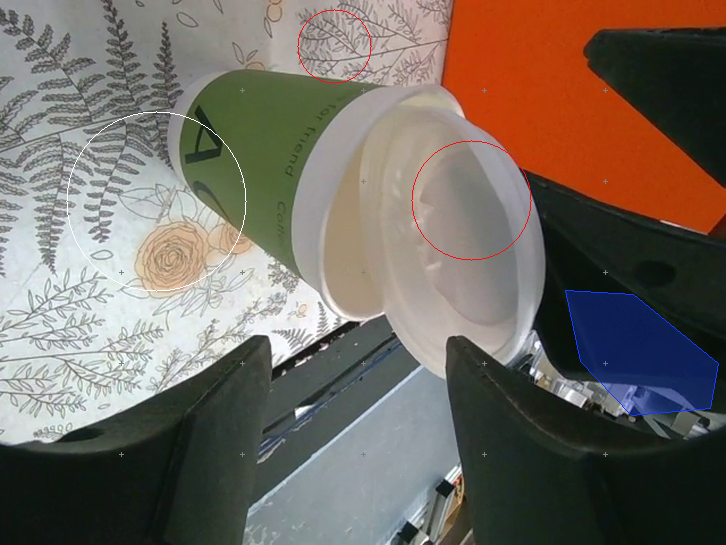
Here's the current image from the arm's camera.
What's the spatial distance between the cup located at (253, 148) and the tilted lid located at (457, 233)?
0.080 m

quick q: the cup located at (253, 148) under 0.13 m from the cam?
no

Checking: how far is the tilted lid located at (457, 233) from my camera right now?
0.139 m

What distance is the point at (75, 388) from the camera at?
0.231 m

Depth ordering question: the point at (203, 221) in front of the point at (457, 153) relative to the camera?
no

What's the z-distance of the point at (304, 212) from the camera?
0.153 m

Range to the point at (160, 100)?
0.207 m

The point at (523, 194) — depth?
0.127 m

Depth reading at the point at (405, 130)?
0.143 m

